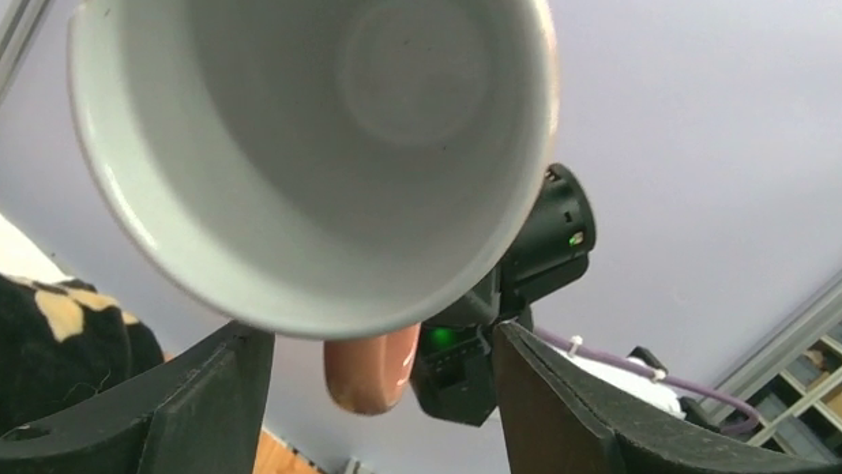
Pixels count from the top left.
(1) Where does the handle at pixel (371, 377) sit laterally compared with the fingertips? Report lengths in cm. Number only. Count right as positive.
Solution: -0.1
